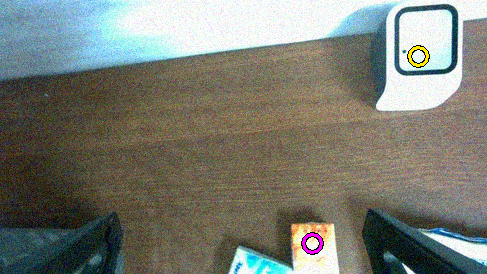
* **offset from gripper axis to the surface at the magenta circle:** 0.08 metres right, 0.18 metres down.
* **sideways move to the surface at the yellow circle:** 0.22 metres right.
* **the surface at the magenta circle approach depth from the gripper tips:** 0.14 metres.
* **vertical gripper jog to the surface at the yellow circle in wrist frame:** 0.03 metres up.
